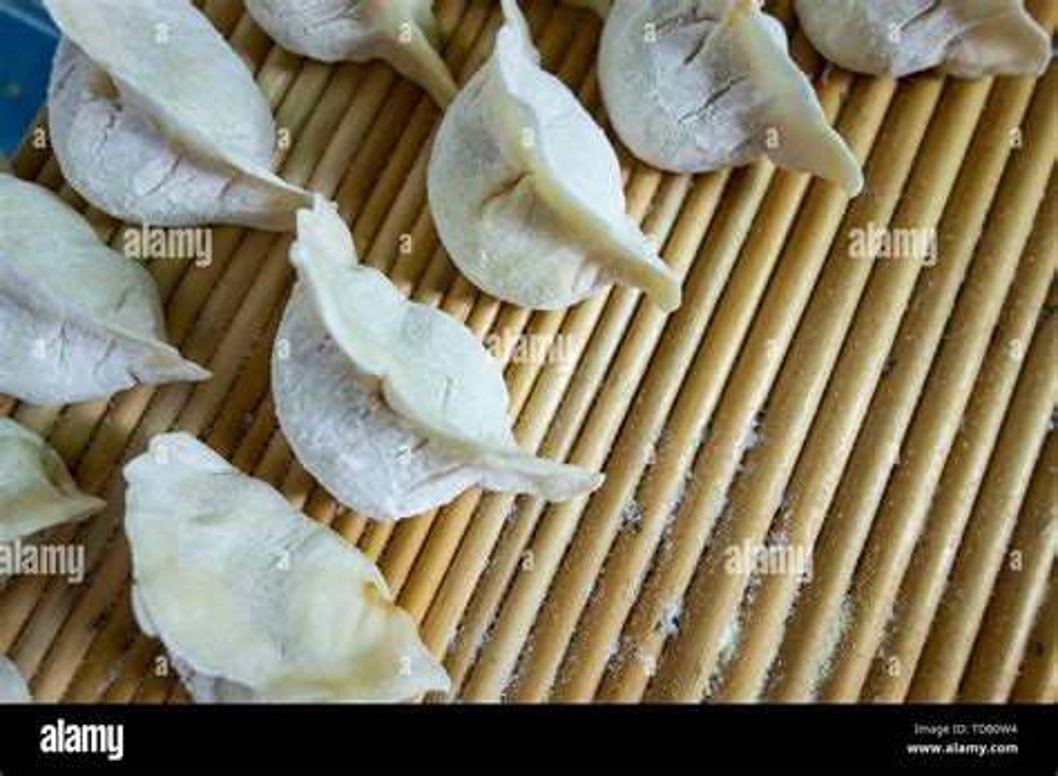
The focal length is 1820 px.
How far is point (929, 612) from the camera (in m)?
0.40
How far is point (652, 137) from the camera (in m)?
0.41
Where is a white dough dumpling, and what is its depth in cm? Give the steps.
Location: (260, 589)
Edge pixels: (126, 478), (405, 699)
Apparent size = sqrt((405 - 126)^2 + (699 - 478)^2) = 356 px
Physical size: about 7.1 cm
Distance from the camera = focal length * physical size / apparent size = 1820 * 7.1 / 356 = 36.3 cm
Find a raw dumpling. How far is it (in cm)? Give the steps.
Location: (393, 391)
Edge pixels: (291, 250), (554, 500)
Apparent size = sqrt((554 - 291)^2 + (500 - 250)^2) = 363 px
Physical size: about 7.5 cm
Distance from the camera = focal length * physical size / apparent size = 1820 * 7.5 / 363 = 37.6 cm
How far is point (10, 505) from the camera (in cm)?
37.2
